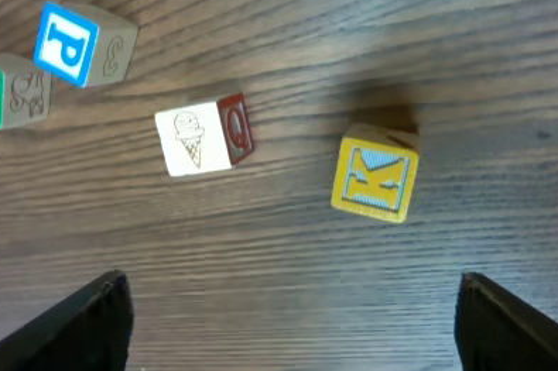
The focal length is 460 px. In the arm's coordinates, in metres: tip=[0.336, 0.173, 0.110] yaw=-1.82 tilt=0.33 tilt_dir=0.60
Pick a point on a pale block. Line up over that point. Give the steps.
Pale block: pixel (86, 37)
Going straight down, the gripper lands at: (348, 173)
Gap right in the picture ≈ -0.115 m
Gap up in the picture ≈ 0.051 m
Picture right, in the arm's axes = (cos(yaw), sin(yaw)) = (cos(-1.82), sin(-1.82)) = (-0.247, -0.969)
Picture up, in the arm's axes = (-sin(yaw), cos(yaw)) = (0.969, -0.247)
Move = gap right × picture right + gap up × picture up = -0.115 × (-0.247, -0.969) + 0.051 × (0.969, -0.247) = (0.078, 0.099) m
New position = tip + move = (0.336, 0.173) + (0.078, 0.099) = (0.414, 0.272) m
Length of the move = √(0.078² + 0.099²) = 0.126 m
Lined up before moving (within 0.02 m)? 0.126 ≥ 0.02, so no
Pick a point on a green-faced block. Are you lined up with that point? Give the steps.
Green-faced block: pixel (2, 88)
Going straight down, the gripper lands at: (348, 173)
Gap right in the picture ≈ -0.167 m
Gap up in the picture ≈ 0.027 m
Picture right, in the arm's axes = (cos(yaw), sin(yaw)) = (cos(-1.82), sin(-1.82)) = (-0.247, -0.969)
Picture up, in the arm's axes = (-sin(yaw), cos(yaw)) = (0.969, -0.247)
Move = gap right × picture right + gap up × picture up = -0.167 × (-0.247, -0.969) + 0.027 × (0.969, -0.247) = (0.067, 0.155) m
New position = tip + move = (0.336, 0.173) + (0.067, 0.155) = (0.403, 0.328) m
Length of the move = √(0.067² + 0.155²) = 0.169 m
Lined up (within 0.02 m)? 0.169 ≥ 0.02, so no
